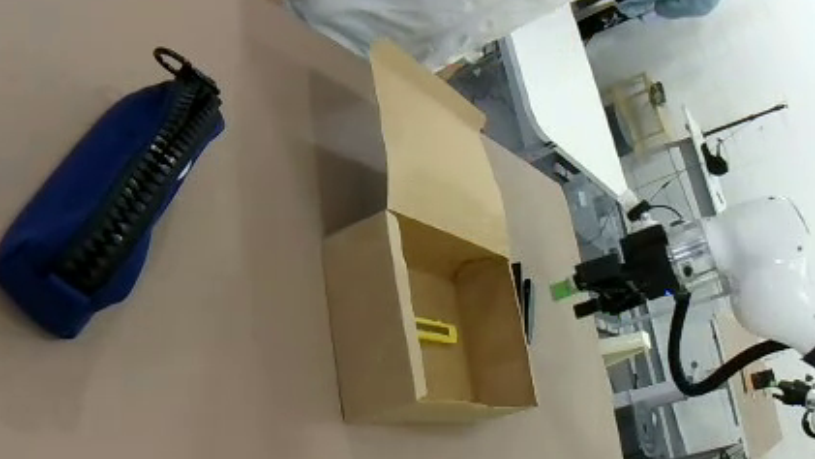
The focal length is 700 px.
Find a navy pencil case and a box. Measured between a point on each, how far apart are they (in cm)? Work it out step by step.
Navy pencil case: pixel (68, 258), depth ≈ 35.0 cm
Box: pixel (430, 258), depth ≈ 79.2 cm
Offset in the image plane ≈ 18.8 cm
Depth offset = 79.2 - 35.0 = 44.2 cm
Total distance = sqrt(offset in the image plane^2 + depth offset^2) = sqrt(18.8^2 + 44.2^2) = 48.0 cm
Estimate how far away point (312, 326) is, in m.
0.634
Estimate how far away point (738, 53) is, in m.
4.328
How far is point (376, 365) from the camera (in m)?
0.623
